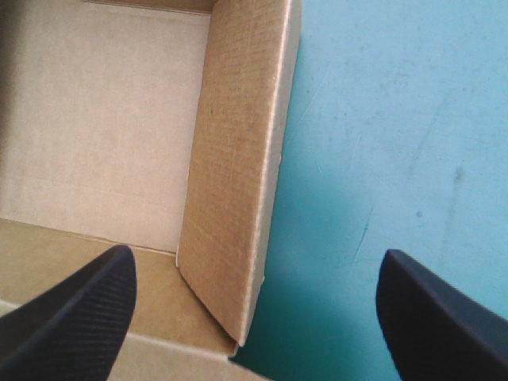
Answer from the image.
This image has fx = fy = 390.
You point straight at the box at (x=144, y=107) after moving 0.08 m to the left and 0.01 m up.
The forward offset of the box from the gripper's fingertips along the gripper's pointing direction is 0.19 m.
